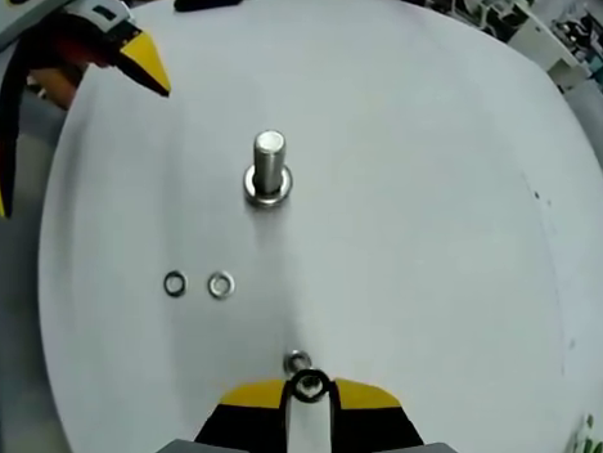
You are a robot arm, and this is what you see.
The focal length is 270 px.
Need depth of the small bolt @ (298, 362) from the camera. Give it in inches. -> The camera is 6.7 inches from the small bolt @ (298, 362).
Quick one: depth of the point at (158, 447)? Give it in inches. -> The point at (158, 447) sits about 5.2 inches away.
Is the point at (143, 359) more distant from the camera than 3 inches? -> Yes.
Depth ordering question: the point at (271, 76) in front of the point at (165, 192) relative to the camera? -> No.
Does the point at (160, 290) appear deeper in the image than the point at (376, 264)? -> No.
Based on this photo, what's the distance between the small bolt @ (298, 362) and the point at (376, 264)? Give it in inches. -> 3.7 inches
